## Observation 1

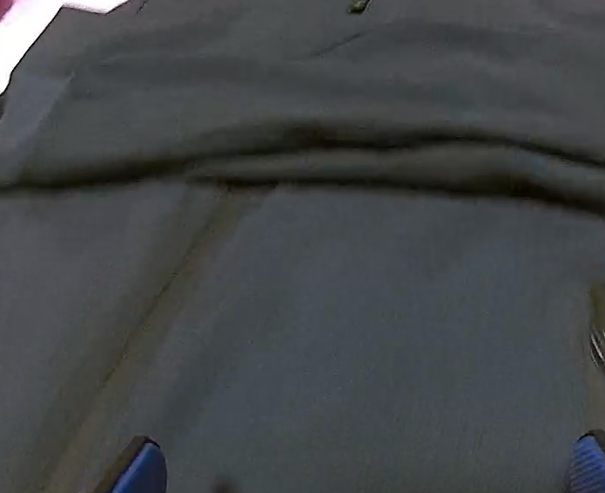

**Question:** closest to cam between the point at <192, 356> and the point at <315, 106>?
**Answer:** Pretty sure it's the point at <192, 356>.

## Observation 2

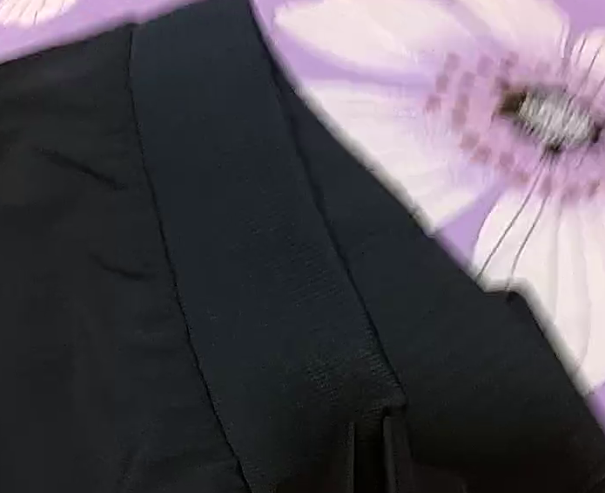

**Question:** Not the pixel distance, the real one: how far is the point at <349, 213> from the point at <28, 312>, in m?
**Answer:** About 0.104 metres, straight-line.

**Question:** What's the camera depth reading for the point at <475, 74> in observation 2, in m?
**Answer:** That's 0.230 metres.

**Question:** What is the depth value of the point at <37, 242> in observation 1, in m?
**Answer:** The depth is 0.244 metres.

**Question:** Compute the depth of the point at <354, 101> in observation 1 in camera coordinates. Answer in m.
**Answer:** Approximately 0.242 metres.

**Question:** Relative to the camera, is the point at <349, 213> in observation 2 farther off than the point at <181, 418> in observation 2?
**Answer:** Yes.

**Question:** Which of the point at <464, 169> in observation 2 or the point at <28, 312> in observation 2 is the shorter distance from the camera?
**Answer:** The point at <28, 312> in observation 2 is nearer.

